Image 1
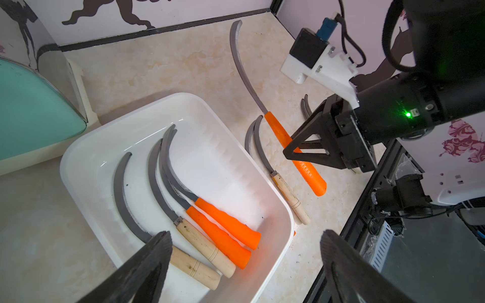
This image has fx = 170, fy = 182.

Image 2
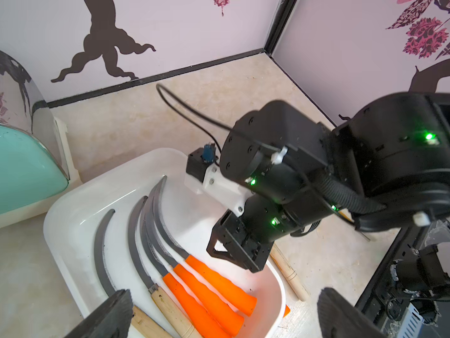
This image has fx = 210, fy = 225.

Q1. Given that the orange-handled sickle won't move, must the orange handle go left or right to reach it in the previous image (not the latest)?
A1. right

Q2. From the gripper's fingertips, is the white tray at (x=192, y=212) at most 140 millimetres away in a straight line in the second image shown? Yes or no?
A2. no

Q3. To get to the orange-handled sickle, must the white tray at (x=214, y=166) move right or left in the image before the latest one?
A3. right

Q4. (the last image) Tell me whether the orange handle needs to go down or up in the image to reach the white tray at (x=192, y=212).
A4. up

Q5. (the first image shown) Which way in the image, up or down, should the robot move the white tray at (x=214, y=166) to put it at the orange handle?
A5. down

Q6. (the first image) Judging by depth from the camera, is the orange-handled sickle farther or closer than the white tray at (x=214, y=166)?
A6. closer

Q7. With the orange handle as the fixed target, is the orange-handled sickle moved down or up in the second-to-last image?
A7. down

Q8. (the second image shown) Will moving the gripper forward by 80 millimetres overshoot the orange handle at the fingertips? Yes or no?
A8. no

